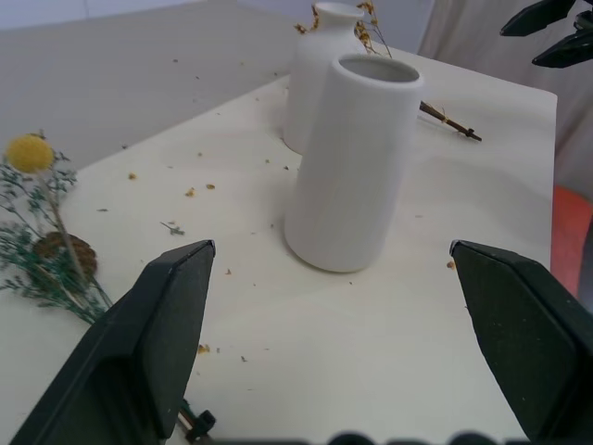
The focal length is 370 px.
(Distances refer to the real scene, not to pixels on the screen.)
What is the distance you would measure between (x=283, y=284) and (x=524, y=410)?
0.668 feet

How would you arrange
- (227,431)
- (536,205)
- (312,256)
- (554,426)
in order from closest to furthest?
(554,426)
(227,431)
(312,256)
(536,205)

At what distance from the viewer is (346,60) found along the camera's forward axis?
0.743 feet

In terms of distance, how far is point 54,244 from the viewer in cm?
23.7

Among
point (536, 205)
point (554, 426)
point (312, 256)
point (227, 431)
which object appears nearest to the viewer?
point (554, 426)

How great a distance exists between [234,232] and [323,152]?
0.363 ft

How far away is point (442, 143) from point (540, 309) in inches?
17.89

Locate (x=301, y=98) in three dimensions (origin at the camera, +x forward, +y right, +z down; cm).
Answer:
(38.0, 0.5, -13.2)

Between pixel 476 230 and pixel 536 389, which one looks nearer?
pixel 536 389

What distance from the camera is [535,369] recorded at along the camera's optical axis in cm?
6.9

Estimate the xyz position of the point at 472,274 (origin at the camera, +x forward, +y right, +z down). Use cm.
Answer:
(9.4, 4.5, 1.3)

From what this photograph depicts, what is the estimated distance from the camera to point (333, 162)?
0.231 metres

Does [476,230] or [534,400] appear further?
[476,230]

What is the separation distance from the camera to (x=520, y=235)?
34.9cm

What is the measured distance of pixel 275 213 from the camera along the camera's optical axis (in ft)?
1.066

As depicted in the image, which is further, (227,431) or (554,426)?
(227,431)

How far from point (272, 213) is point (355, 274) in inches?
3.63

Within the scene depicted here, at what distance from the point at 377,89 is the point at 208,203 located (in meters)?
0.181

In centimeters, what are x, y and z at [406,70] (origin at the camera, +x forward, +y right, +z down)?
(22.5, 6.8, -9.5)

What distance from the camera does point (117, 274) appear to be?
9.84 inches

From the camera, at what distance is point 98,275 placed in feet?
0.811

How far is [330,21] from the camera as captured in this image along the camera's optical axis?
0.336 meters

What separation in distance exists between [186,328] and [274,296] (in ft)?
0.599
